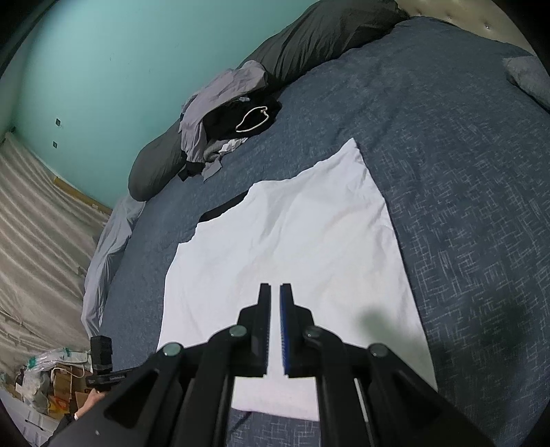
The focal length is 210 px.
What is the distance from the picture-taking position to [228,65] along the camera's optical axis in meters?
0.876

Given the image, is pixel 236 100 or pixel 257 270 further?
pixel 236 100

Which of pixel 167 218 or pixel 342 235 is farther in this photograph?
pixel 167 218

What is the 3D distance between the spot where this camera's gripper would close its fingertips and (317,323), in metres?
0.109

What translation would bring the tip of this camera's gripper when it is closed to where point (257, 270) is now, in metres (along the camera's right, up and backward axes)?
(-0.024, -0.017, -0.177)

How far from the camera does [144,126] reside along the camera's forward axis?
3.710 feet

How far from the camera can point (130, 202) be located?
1.294 metres

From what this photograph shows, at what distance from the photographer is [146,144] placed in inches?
49.40

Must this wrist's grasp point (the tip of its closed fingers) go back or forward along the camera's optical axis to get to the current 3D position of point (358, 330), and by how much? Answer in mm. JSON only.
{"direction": "forward", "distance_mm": 47}

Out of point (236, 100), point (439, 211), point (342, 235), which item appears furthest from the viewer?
point (236, 100)

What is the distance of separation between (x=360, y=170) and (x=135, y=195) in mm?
1399

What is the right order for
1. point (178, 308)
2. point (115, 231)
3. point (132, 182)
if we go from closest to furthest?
point (178, 308) < point (132, 182) < point (115, 231)

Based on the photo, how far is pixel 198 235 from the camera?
1.490 ft

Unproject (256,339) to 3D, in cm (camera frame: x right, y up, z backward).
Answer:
(-0.6, -4.0, -7.4)

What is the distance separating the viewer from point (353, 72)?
46.0cm

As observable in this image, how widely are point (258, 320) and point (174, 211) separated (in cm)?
76.9

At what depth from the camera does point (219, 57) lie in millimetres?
834

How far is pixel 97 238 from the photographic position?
155.7 centimetres

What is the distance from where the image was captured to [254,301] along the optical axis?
0.283m

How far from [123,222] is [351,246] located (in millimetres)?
1525

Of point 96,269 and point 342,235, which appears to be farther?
point 96,269

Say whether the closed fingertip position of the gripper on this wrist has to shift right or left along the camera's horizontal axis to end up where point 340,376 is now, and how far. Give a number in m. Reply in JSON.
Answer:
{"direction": "right", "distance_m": 0.020}

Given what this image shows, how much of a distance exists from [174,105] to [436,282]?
147.3cm

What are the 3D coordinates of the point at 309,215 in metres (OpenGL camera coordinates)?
(0.052, 0.027, -0.298)

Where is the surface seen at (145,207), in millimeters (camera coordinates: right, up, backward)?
(-866, 184, -1235)

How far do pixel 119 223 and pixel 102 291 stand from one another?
0.586 m

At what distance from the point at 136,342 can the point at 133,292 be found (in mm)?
235
